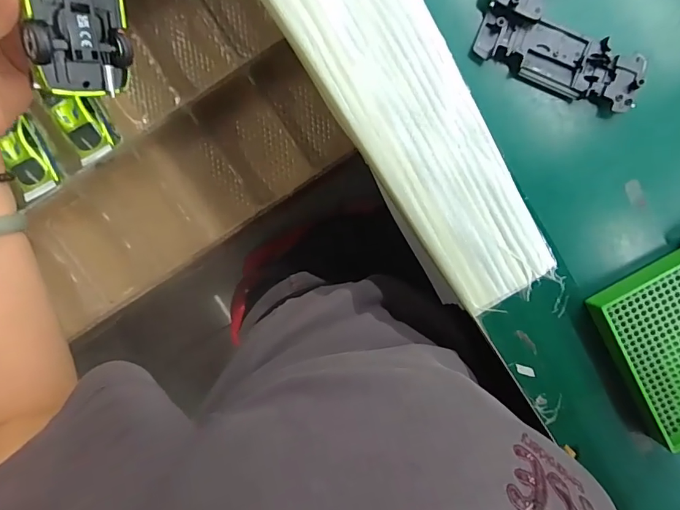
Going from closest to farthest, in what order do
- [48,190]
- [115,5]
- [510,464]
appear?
[510,464], [115,5], [48,190]

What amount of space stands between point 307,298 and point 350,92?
188mm

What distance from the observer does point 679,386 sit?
13.14 inches

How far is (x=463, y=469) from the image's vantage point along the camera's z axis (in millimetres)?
202

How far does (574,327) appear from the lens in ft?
1.134

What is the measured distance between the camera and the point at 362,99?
325 mm

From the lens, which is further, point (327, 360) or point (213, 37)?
point (213, 37)

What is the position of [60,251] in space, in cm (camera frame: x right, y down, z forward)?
(-35.0, -0.5, 56.6)

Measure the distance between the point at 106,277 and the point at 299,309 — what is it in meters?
0.318

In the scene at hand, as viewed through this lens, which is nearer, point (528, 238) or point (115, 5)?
point (115, 5)

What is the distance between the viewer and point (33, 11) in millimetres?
244

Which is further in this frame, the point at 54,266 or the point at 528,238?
the point at 54,266

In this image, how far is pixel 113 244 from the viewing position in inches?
22.52

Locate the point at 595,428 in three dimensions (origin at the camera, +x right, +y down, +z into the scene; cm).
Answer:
(21.8, 14.8, 35.8)

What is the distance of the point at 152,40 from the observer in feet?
1.802

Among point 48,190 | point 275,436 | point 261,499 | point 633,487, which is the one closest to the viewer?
point 261,499

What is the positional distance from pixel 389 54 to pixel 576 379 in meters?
0.300

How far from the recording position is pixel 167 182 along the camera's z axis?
55.5 cm

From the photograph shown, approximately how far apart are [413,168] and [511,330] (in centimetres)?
15.3

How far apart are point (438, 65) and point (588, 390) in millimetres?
291

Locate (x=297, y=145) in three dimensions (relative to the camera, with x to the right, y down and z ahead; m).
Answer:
(-0.053, -0.142, 0.565)

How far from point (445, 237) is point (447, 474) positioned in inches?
7.25

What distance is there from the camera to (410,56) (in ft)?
1.050
